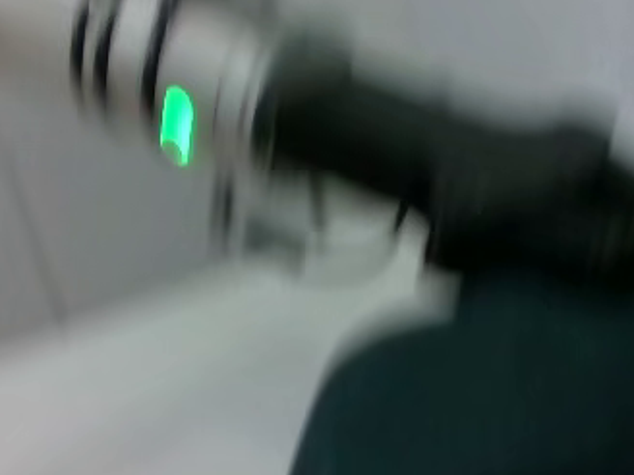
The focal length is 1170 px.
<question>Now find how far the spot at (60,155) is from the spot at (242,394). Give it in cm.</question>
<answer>around 82.7 cm</answer>
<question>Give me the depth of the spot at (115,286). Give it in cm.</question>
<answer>around 155.1 cm</answer>
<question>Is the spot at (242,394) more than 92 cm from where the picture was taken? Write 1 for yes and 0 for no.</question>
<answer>0</answer>
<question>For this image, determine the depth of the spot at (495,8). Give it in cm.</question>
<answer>around 87.4 cm</answer>
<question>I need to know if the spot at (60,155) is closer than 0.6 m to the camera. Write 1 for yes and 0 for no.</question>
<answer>0</answer>
